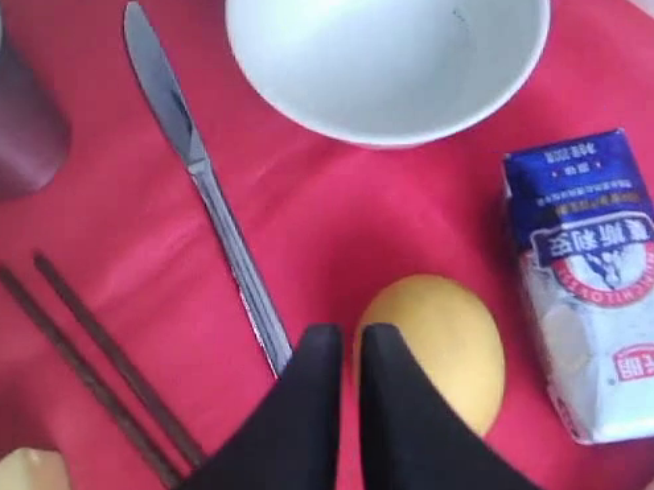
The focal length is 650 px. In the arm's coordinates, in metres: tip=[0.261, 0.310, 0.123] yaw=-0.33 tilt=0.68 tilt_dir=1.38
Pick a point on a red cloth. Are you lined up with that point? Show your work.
Red cloth: at (340, 219)
Where the gripper would land, going straight down: (382, 391)
Error right in the image ≈ -0.019 m
Error up in the image ≈ 0.070 m
Image right, in the arm's axes = (cos(yaw), sin(yaw)) = (cos(-0.33), sin(-0.33)) = (0.946, -0.324)
Image up, in the arm's axes = (-sin(yaw), cos(yaw)) = (0.324, 0.946)
Move = error right × image right + error up × image up = -0.019 × (0.946, -0.324) + 0.070 × (0.324, 0.946) = (0.005, 0.072) m
Goal = tip + move = (0.261, 0.310) + (0.005, 0.072) = (0.266, 0.382) m
Length of the move = √(0.005² + 0.072²) = 0.072 m
Lined up (within 0.02 m)? 0.072 ≥ 0.02, so no
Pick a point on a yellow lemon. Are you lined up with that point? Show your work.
Yellow lemon: at (448, 329)
Where the gripper would land, going straight down: (382, 391)
Error right in the image ≈ 0.023 m
Error up in the image ≈ 0.019 m
Image right, in the arm's axes = (cos(yaw), sin(yaw)) = (cos(-0.33), sin(-0.33)) = (0.946, -0.324)
Image up, in the arm's axes = (-sin(yaw), cos(yaw)) = (0.324, 0.946)
Move = error right × image right + error up × image up = 0.023 × (0.946, -0.324) + 0.019 × (0.324, 0.946) = (0.028, 0.011) m
Goal = tip + move = (0.261, 0.310) + (0.028, 0.011) = (0.289, 0.321) m
Length of the move = √(0.028² + 0.011²) = 0.030 m
Lined up (within 0.02 m)? 0.030 ≥ 0.02, so no
